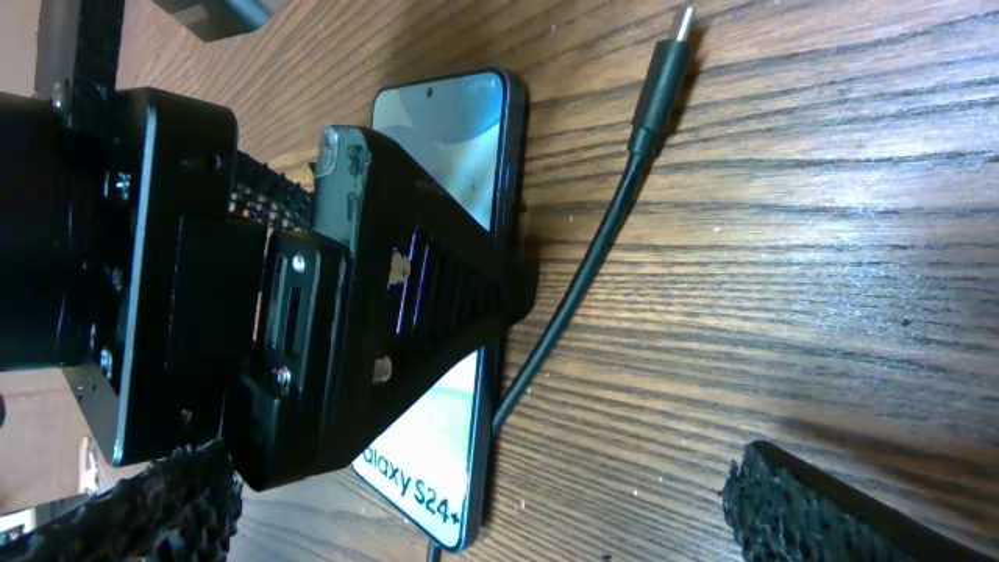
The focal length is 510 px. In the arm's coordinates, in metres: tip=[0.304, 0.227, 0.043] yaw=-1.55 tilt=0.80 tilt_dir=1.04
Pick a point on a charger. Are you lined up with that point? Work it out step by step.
Charger: pixel (581, 269)
Spot straight below the gripper: (628, 403)
Error right in the image ≈ -0.013 m
Error up in the image ≈ 0.036 m
Image right, in the arm's axes = (cos(yaw), sin(yaw)) = (cos(-1.55), sin(-1.55)) = (0.021, -1.000)
Image up, in the arm's axes = (-sin(yaw), cos(yaw)) = (1.000, 0.021)
Move = error right × image right + error up × image up = -0.013 × (0.021, -1.000) + 0.036 × (1.000, 0.021) = (0.036, 0.014) m
Target = tip + move = (0.304, 0.227) + (0.036, 0.014) = (0.340, 0.241) m
Distance to move = √(0.036² + 0.014²) = 0.039 m
Lined up (within 0.02 m)? 0.039 ≥ 0.02, so no
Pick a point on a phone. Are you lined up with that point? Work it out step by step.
Phone: pixel (453, 149)
Spot straight below the gripper: (628, 403)
Error right in the image ≈ -0.057 m
Error up in the image ≈ 0.074 m
Image right, in the arm's axes = (cos(yaw), sin(yaw)) = (cos(-1.55), sin(-1.55)) = (0.021, -1.000)
Image up, in the arm's axes = (-sin(yaw), cos(yaw)) = (1.000, 0.021)
Move = error right × image right + error up × image up = -0.057 × (0.021, -1.000) + 0.074 × (1.000, 0.021) = (0.073, 0.059) m
Target = tip + move = (0.304, 0.227) + (0.073, 0.059) = (0.377, 0.286) m
Distance to move = √(0.073² + 0.059²) = 0.094 m
Lined up (within 0.02 m)? 0.094 ≥ 0.02, so no
